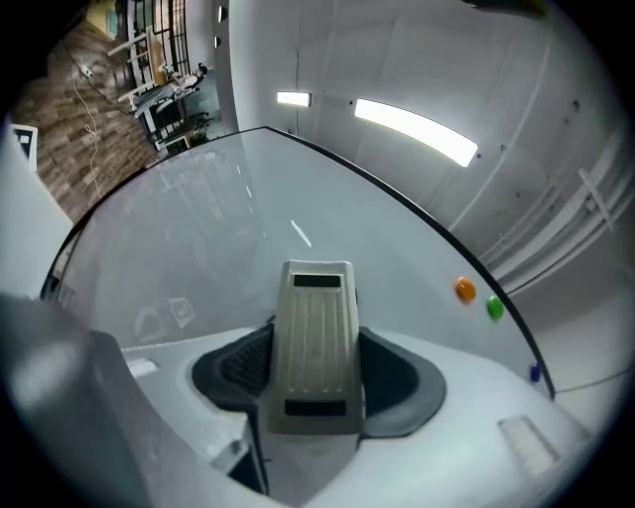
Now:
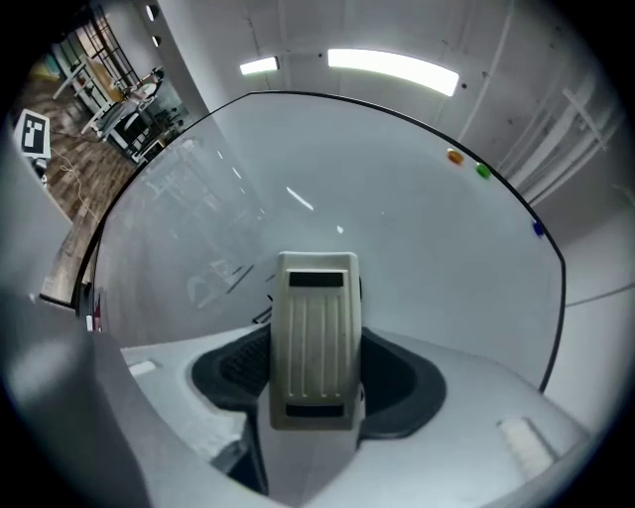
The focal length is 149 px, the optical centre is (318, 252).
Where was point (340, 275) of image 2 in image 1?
moved
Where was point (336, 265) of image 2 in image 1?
moved
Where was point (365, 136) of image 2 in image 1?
[348, 242]
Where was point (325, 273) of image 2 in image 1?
moved
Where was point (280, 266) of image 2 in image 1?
moved
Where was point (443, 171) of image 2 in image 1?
[439, 322]
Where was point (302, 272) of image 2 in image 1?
moved
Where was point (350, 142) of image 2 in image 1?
[322, 252]
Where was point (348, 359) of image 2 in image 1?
on the gripper
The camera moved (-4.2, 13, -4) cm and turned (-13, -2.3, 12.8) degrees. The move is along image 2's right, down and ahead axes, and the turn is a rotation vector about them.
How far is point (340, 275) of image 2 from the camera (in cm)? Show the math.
In image 1: it moved, so can't triangulate
Depth ≈ 9.1 cm
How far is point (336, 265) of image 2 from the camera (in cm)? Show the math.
In image 1: it moved, so can't triangulate
Depth ≈ 9.4 cm
